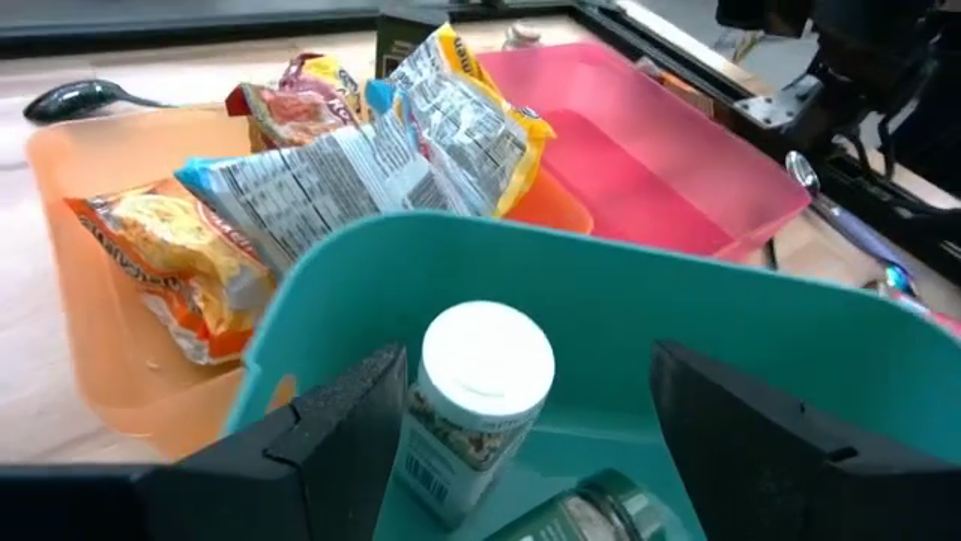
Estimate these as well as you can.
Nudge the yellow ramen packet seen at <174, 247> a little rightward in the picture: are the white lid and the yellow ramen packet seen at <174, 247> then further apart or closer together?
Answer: closer together
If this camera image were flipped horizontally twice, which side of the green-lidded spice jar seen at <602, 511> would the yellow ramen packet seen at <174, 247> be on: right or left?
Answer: left
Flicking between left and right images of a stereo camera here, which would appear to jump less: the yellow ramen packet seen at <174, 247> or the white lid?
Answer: the yellow ramen packet
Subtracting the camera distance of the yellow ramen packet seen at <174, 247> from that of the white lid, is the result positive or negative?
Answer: negative
